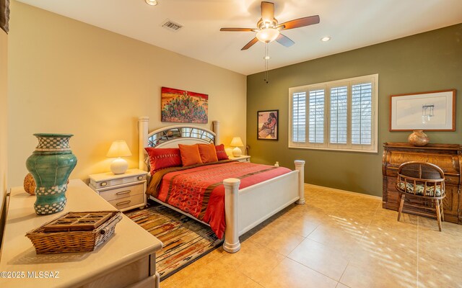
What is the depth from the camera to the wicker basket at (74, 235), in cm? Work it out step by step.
Edges: (25, 234), (115, 229)
True size across the view ≈ 32.8 cm
Size in pixels = √((115 − 25)² + (234 − 229)²) = 90 px
Focal length ≈ 200 px
Depth = focal length × true size / size in pixels = 200 × 32.8 / 90 = 72.9 cm
